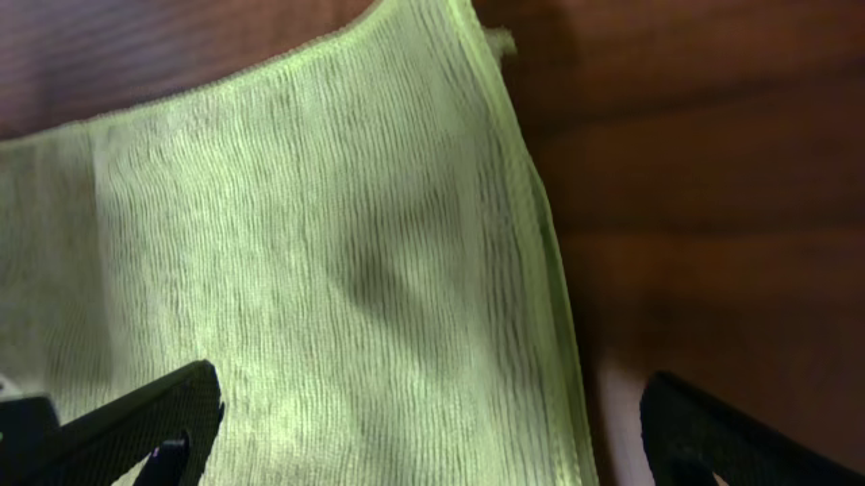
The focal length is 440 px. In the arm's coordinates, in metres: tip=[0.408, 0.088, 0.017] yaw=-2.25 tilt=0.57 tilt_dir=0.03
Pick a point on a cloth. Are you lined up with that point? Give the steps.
Cloth: pixel (280, 224)
Spot straight below the gripper: (465, 370)
Offset right in the picture: about -0.062 m
Offset up in the picture: about 0.041 m
Picture right, in the arm's axes = (cos(yaw), sin(yaw)) = (cos(-2.25), sin(-2.25)) = (-0.628, -0.778)
Picture up, in the arm's axes = (-sin(yaw), cos(yaw)) = (0.778, -0.628)
Move = offset right * picture right + offset up * picture up = -0.062 * (-0.628, -0.778) + 0.041 * (0.778, -0.628) = (0.071, 0.022) m
New position = tip + move = (0.408, 0.088) + (0.071, 0.022) = (0.479, 0.110) m
Distance to move = sqrt(0.071^2 + 0.022^2) = 0.074 m
Lined up (within 0.02 m)? 0.074 >= 0.02, so no
